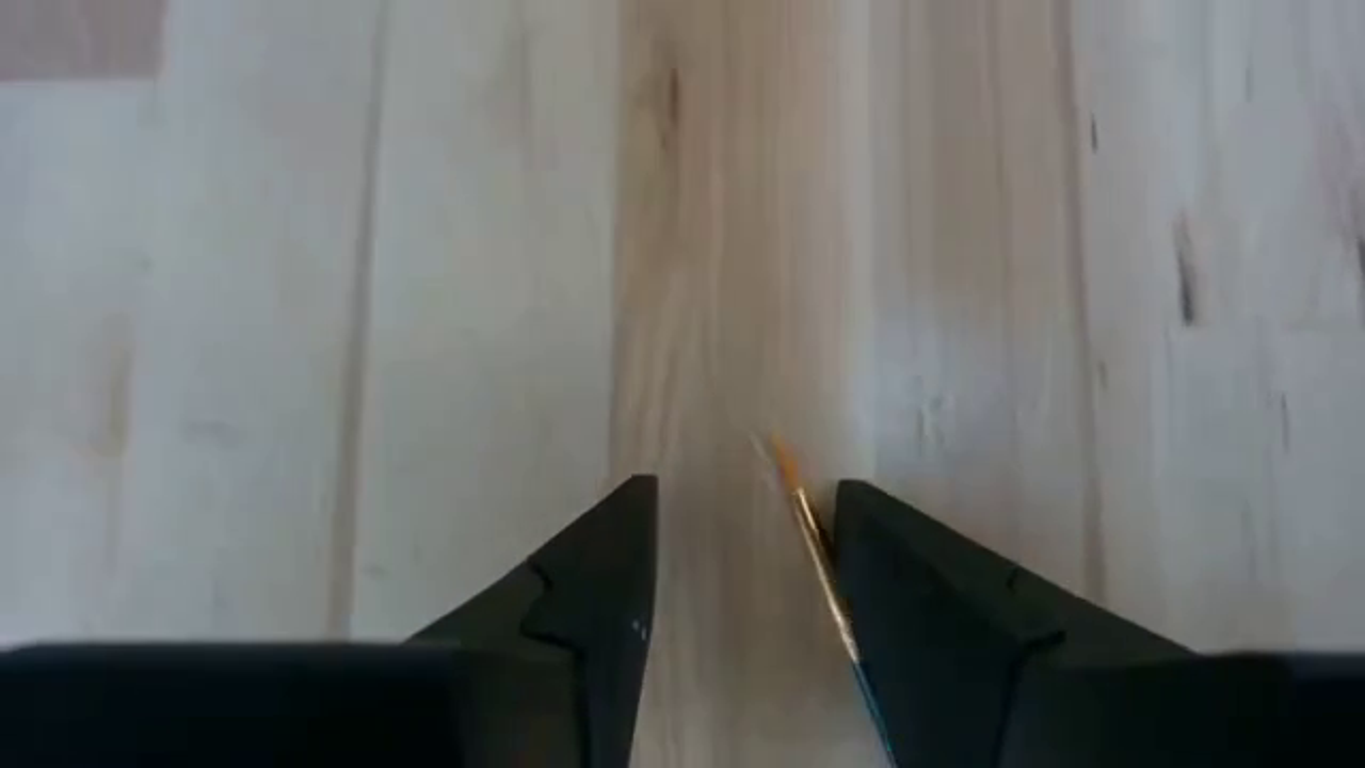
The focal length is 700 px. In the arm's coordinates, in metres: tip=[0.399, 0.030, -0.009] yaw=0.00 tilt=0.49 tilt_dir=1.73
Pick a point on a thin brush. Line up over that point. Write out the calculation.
Thin brush: pixel (813, 532)
Where the gripper would land: (748, 504)
Gap right in the image ≈ 0.010 m
Gap up in the image ≈ -0.005 m
Image right, in the arm's axes = (cos(yaw), sin(yaw)) = (cos(0.00), sin(0.00)) = (1.000, 0.000)
Image up, in the arm's axes = (-sin(yaw), cos(yaw)) = (0.000, 1.000)
Move = gap right × image right + gap up × image up = 0.010 × (1.000, 0.000) + (-0.005) × (0.000, 1.000) = (0.010, -0.005) m
Goal = tip + move = (0.399, 0.030) + (0.010, -0.005) = (0.409, 0.025) m
Distance to move = √(0.010² + (-0.005)²) = 0.011 m
Already lined up (within 0.02 m)? 0.011 < 0.02, so yes
